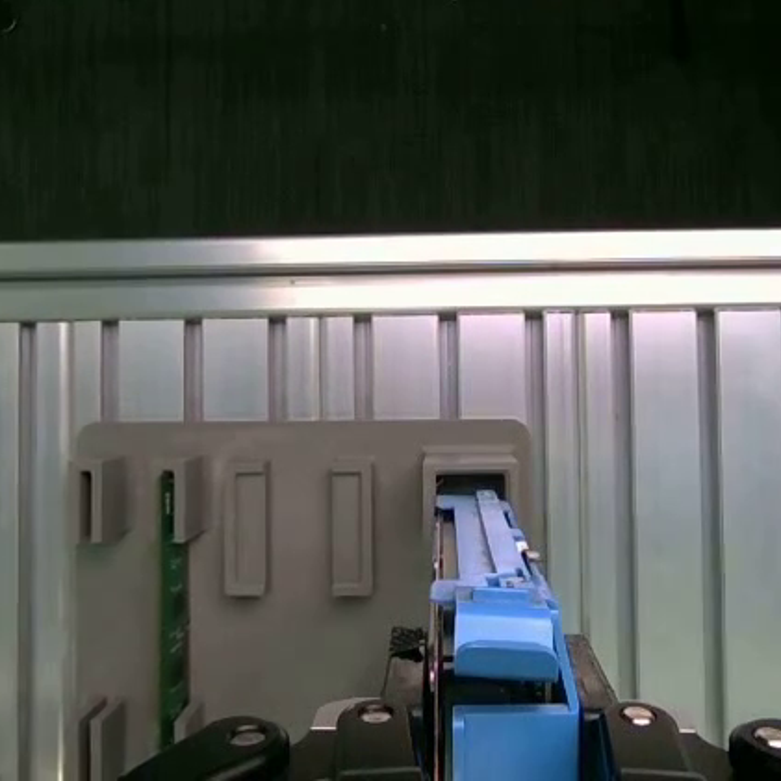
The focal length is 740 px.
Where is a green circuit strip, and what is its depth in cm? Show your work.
Location: (173, 553)
Opposite edges: (175, 488), (175, 724)
Size in the image = 724 - 488 = 236 px
Actual size ≈ 10.3 cm
Depth = focal length * actual size / size in the image = 740 * 10.3 / 236 = 32.3 cm
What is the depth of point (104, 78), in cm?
117.2
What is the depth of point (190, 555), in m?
0.325
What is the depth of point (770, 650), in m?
0.335
